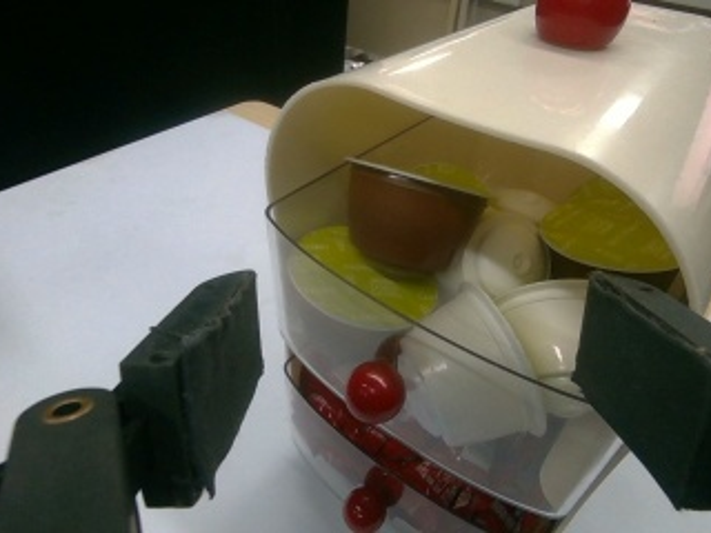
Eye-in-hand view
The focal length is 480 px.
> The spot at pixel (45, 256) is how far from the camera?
37.4 centimeters
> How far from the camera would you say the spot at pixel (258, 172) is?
47.9 centimeters
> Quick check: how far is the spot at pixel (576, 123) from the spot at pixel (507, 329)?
6.0 centimeters
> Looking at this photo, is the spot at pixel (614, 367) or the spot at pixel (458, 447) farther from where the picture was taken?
the spot at pixel (458, 447)
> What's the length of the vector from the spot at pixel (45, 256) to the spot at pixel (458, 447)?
35.7 centimeters
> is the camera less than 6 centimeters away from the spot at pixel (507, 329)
no
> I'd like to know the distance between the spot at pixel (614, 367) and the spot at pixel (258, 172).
43.5 centimeters
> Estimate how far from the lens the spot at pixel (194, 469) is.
7.1 centimeters
